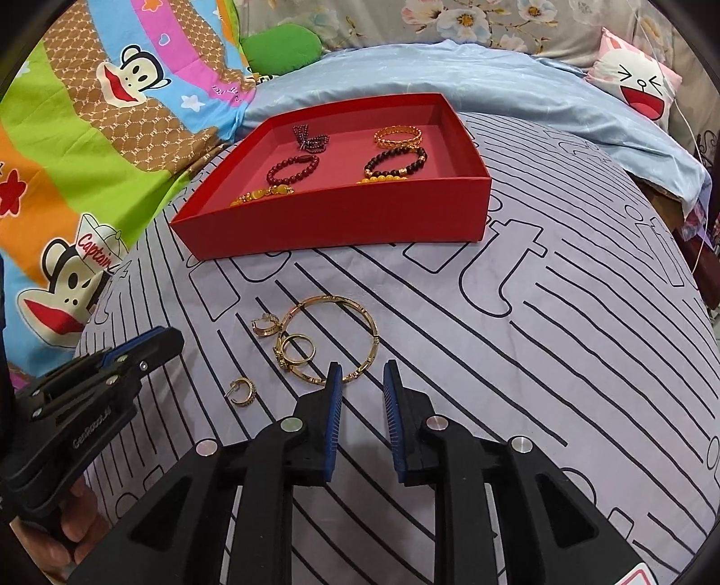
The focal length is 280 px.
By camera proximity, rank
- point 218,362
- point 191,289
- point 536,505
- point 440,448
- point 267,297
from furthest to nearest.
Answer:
point 191,289
point 267,297
point 218,362
point 440,448
point 536,505

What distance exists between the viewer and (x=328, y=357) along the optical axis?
0.502 ft

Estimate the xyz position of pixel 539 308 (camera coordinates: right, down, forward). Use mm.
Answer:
(106, 3, 142)

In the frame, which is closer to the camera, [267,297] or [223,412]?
[223,412]

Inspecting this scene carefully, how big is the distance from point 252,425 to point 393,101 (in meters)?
0.37

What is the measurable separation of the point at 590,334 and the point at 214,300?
260 mm

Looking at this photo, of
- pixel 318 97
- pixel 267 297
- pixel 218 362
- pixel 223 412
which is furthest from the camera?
pixel 318 97

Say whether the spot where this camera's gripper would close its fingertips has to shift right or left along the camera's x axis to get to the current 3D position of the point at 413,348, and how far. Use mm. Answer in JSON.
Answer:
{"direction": "right", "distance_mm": 27}

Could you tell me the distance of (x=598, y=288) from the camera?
5.43 inches

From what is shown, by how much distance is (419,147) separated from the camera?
259 mm

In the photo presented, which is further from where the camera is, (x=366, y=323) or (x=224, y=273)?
(x=224, y=273)

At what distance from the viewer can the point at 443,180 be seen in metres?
0.14

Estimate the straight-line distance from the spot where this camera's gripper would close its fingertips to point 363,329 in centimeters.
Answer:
3.6

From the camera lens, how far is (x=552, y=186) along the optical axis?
203 millimetres

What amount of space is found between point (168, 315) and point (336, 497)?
194 millimetres

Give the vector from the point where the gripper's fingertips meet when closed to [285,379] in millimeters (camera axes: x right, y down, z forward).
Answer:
(-44, 7, 20)

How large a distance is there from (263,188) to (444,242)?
19.6 centimetres

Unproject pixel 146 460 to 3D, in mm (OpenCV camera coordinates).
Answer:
(-148, 109, 126)

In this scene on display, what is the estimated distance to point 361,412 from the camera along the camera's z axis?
0.432 feet

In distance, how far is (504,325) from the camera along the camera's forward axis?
0.14 meters

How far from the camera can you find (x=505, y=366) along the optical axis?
0.13 metres

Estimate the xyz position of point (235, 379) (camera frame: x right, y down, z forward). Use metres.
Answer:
(-0.077, 0.047, 0.154)

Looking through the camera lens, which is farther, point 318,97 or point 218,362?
point 318,97

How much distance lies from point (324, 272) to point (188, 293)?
4.88 inches

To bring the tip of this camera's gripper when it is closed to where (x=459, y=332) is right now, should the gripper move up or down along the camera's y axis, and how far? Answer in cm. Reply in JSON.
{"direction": "up", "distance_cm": 2.0}

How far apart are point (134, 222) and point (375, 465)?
18.81 inches

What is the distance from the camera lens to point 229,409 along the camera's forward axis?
5.65 inches
